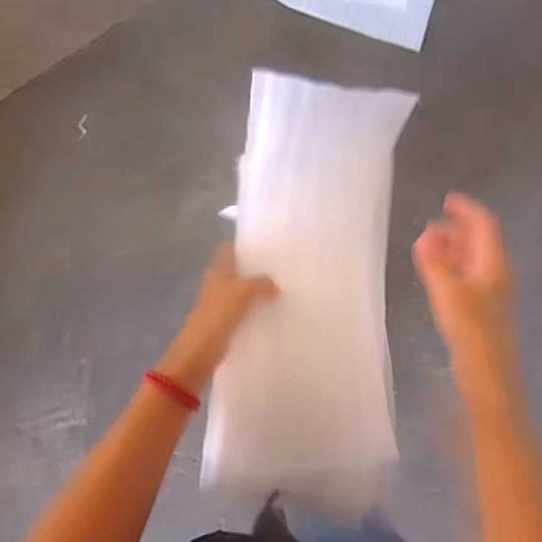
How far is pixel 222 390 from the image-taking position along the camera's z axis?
0.418m

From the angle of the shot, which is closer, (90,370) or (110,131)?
(90,370)

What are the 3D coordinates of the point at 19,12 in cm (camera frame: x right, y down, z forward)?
(-86.8, -89.0, 170.5)

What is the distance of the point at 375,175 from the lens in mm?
444

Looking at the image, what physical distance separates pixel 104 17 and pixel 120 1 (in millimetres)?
89

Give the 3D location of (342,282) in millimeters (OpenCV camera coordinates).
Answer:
(65, 11, 452)

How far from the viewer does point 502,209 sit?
1693 millimetres

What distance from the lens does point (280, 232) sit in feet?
1.495

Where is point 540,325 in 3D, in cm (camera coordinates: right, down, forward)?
(81.9, 16.5, 150.4)

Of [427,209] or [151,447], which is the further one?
[427,209]

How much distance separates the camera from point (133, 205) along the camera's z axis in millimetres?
1555

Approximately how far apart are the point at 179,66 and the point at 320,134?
1.433 metres

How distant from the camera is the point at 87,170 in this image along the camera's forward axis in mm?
1590

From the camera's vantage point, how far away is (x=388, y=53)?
1.787 metres

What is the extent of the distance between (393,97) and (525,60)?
4.992 ft

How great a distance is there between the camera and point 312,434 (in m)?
0.392

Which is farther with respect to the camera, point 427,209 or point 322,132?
point 427,209

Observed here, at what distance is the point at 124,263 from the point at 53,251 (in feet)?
0.733

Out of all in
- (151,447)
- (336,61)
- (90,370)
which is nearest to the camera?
(151,447)

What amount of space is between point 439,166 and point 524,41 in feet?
1.555

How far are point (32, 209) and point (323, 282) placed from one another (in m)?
1.362

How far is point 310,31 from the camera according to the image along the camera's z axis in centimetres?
171.5

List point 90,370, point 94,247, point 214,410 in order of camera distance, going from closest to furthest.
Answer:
1. point 214,410
2. point 90,370
3. point 94,247
